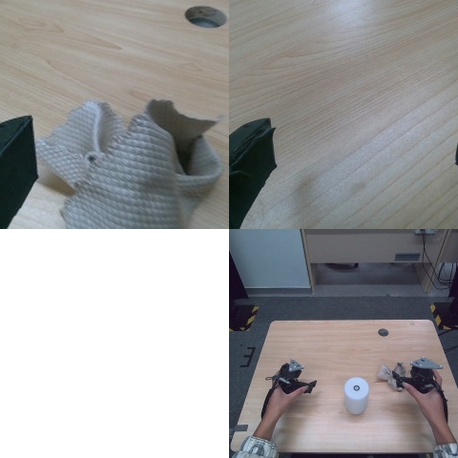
Assess if the cloth at pixel column 134, row 182 is at a larger distance from the camera than the surface at column 28, row 135. Answer yes or no.
yes
The surface at column 86, row 204 vs the surface at column 216, row 168: is the first one nearer the camera? Answer yes or no.
yes
Kindly provide the distance between the surface at column 216, row 168 and the cloth at pixel column 134, row 182. I need it in m. Leave out the unit.
0.089
The surface at column 74, row 55 or the surface at column 10, row 10, which one's closer?
surface at column 74, row 55
How far do you reckon the surface at column 86, row 204 is from the surface at column 28, row 135, in m? Leave out the unit.
0.066
